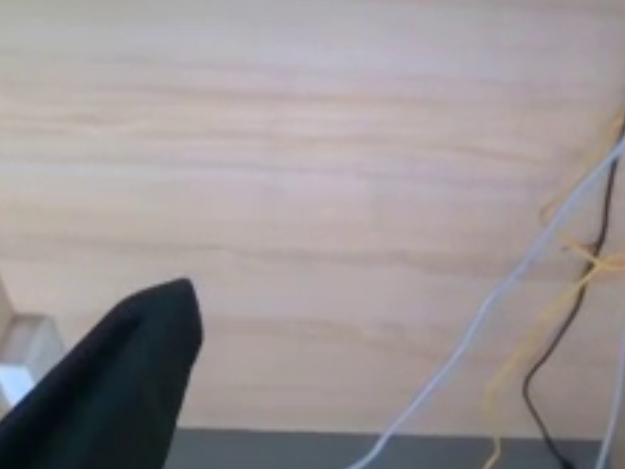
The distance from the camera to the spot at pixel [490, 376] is 44.0 inches.
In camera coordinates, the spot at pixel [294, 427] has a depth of 48.2 inches.
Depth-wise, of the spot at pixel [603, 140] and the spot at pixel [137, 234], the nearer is the spot at pixel [603, 140].
